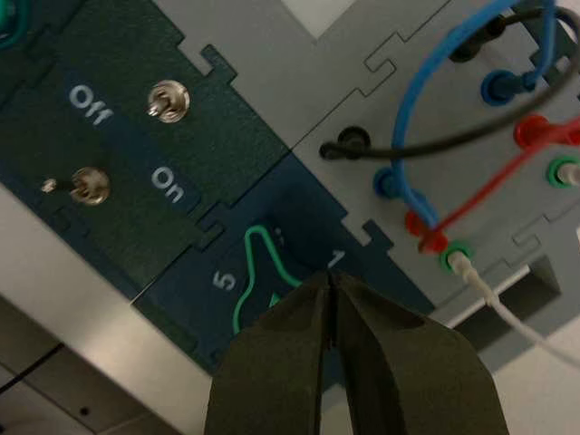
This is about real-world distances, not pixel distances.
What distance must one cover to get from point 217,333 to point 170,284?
0.033 meters

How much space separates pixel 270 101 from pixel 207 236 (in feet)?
0.215

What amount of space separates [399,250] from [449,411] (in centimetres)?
10.7

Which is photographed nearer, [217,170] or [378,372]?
[378,372]

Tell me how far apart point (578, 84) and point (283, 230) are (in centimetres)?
13.3

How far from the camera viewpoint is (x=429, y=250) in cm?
16.3

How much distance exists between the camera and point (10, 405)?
0.407 m

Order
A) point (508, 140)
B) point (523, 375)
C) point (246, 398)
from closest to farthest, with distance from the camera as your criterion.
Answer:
point (246, 398) → point (508, 140) → point (523, 375)

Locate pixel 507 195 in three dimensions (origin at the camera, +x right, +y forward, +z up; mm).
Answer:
(93, 160, 9)

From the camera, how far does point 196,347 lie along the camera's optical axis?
0.192m

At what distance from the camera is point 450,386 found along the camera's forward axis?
6.8cm

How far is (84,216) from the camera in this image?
18.0 centimetres

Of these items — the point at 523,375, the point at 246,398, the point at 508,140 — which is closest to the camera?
the point at 246,398

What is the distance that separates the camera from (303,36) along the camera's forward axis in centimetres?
15.2

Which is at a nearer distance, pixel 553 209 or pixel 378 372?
pixel 378 372

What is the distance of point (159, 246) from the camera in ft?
0.591

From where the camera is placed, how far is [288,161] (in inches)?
6.48

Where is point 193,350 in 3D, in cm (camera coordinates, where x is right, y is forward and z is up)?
(-4.8, 19.3, -6.6)

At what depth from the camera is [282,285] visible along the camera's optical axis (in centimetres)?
17.7

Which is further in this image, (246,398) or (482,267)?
(482,267)

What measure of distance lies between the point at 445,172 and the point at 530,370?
20.7cm

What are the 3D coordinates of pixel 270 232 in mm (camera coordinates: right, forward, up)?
(-9, 173, -7)
